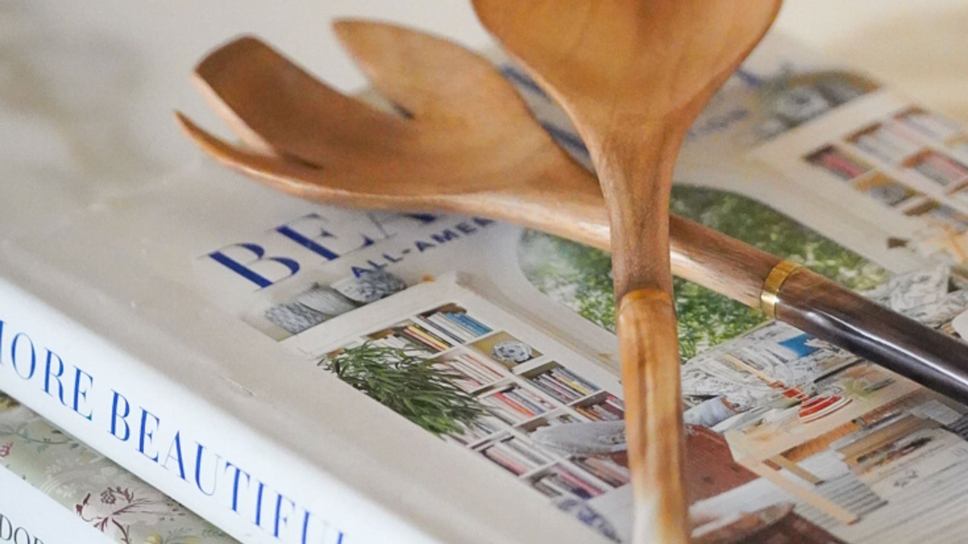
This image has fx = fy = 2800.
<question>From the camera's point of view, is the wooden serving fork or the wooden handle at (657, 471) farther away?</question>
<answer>the wooden serving fork</answer>
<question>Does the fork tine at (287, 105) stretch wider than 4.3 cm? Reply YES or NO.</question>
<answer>NO</answer>
